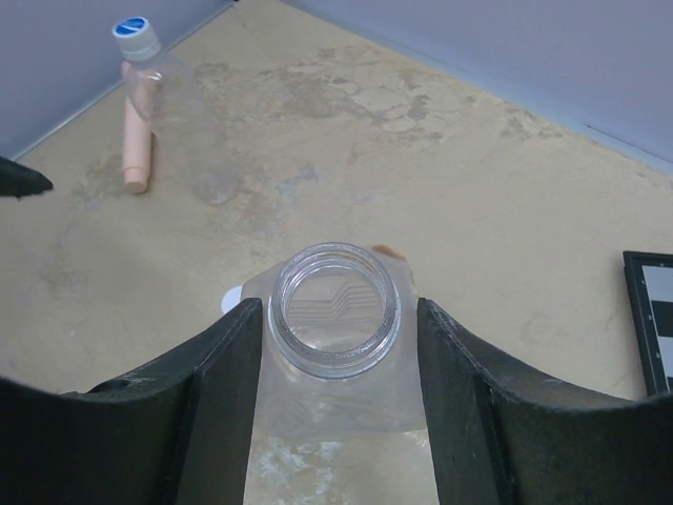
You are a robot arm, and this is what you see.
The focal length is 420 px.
How big is the bottle at pixel (162,86) along its longest side (mm)? Return JSON. -> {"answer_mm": 213}
In the real world, how wide is the bottle at pixel (162,86) (mm)? Return JSON. -> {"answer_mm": 59}
Compute the norm of the vector from the bottle at pixel (162,86) to the white cap at pixel (139,42). [mm] Return JSON. -> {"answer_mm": 42}
Can you tell how far the white cap at pixel (139,42) is from the camera (mm)? Return JSON. -> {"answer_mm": 332}
Depth of the bottle at pixel (162,86) from the viewer (mm)? Return JSON. -> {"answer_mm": 368}
